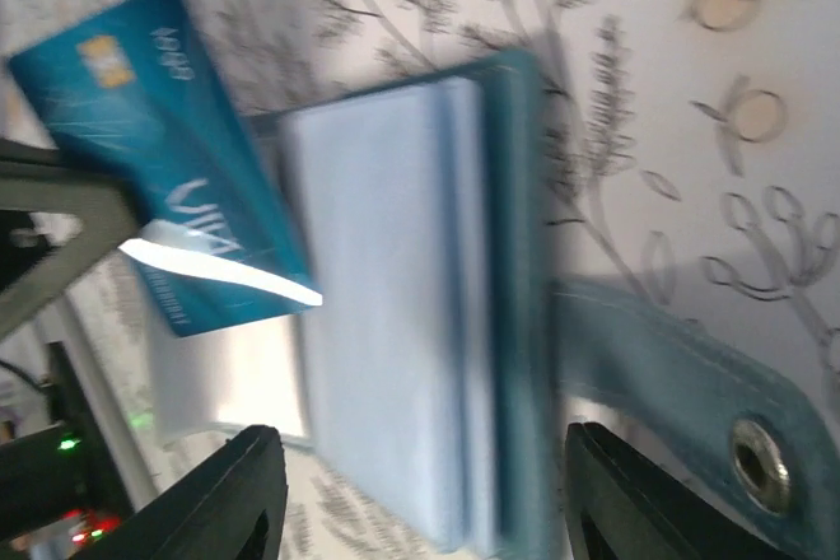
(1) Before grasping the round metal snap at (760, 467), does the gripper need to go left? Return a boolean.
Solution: False
